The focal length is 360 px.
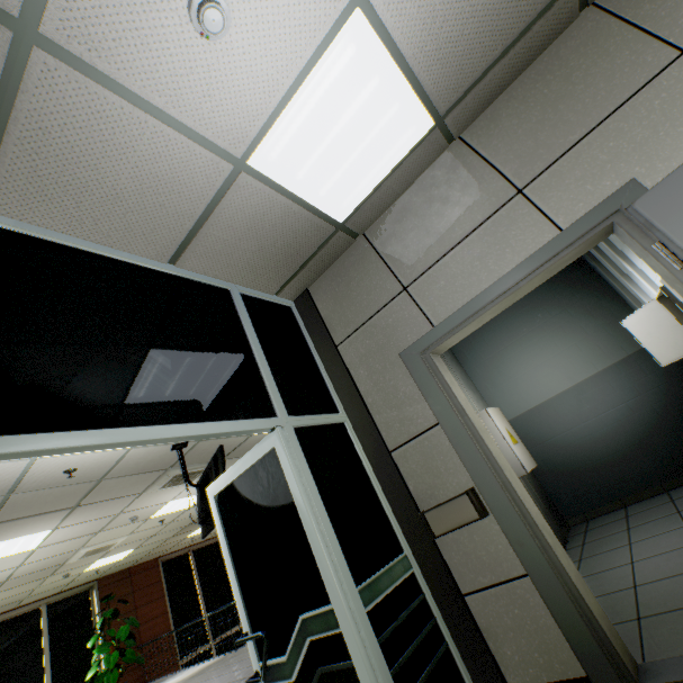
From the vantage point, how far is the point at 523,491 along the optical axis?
2304 mm

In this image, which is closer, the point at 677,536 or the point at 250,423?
the point at 250,423

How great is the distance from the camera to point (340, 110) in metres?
2.16

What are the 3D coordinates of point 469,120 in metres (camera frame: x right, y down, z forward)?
(0.93, -1.59, 2.64)

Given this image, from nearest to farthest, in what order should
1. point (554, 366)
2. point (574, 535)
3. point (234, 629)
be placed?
point (574, 535) < point (554, 366) < point (234, 629)

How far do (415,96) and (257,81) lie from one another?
3.37ft

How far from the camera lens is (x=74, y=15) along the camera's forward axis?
1.40m

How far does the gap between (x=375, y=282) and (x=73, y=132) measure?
6.84 feet

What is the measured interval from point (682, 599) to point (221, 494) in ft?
10.5

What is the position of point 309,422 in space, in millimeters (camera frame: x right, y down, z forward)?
(-228, 590, 2595)

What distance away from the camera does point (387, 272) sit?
9.70 ft

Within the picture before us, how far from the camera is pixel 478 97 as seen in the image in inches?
98.8

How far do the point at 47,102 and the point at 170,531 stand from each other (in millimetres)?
11352

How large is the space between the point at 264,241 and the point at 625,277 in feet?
12.8

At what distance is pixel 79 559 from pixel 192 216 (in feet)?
31.8

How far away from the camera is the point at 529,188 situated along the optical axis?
238cm

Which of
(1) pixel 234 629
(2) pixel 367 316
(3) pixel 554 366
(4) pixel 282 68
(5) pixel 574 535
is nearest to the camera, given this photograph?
(4) pixel 282 68

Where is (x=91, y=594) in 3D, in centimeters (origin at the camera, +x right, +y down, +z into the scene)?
(-789, 801, 1117)

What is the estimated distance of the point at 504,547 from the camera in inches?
87.0

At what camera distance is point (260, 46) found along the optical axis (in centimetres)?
174

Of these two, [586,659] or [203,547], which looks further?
[203,547]

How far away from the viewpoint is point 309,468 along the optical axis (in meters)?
2.36

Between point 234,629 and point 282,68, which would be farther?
point 234,629
